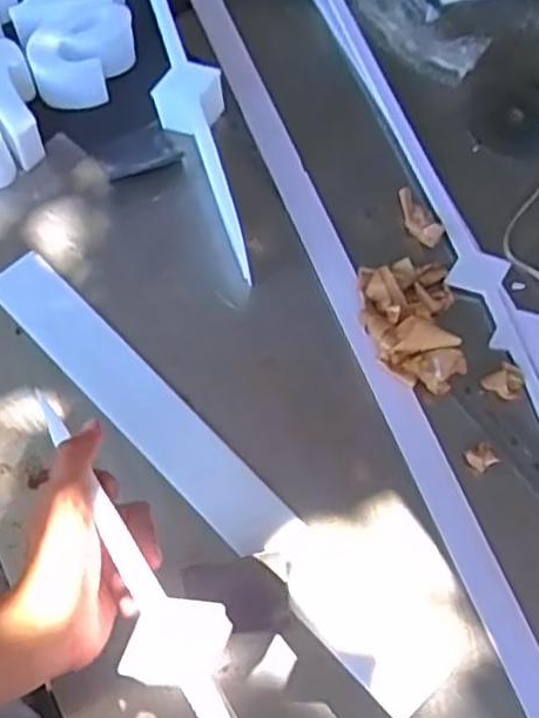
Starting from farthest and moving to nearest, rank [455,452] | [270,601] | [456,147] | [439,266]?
[456,147] > [439,266] > [455,452] > [270,601]

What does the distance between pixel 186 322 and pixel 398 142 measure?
249mm

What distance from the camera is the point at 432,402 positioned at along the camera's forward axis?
57.1 centimetres

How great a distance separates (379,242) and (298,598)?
0.30 metres

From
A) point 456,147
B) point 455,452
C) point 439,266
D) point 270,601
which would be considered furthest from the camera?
point 456,147

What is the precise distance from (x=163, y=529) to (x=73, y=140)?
0.36 meters

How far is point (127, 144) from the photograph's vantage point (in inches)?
26.72

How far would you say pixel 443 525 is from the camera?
1.728 ft

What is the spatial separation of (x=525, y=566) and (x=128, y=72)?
1.758 feet

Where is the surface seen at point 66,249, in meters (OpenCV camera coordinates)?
(-0.166, -0.087, 0.619)

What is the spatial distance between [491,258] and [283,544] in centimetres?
29.7

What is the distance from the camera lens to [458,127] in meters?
0.69

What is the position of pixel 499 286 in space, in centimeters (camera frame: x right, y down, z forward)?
(18.4, -5.4, 62.0)

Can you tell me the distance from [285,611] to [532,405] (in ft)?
0.82

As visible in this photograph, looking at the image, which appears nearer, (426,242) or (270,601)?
(270,601)

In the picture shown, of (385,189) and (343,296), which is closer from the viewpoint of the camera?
(343,296)

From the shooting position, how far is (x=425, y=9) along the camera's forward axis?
745mm

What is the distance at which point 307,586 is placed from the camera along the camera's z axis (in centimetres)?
49.3

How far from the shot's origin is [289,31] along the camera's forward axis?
0.73 m

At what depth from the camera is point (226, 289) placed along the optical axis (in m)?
0.61

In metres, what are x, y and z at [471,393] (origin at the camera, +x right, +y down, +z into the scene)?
(0.154, 0.029, 0.579)

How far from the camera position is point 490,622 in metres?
0.51

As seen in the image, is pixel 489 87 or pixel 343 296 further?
pixel 489 87
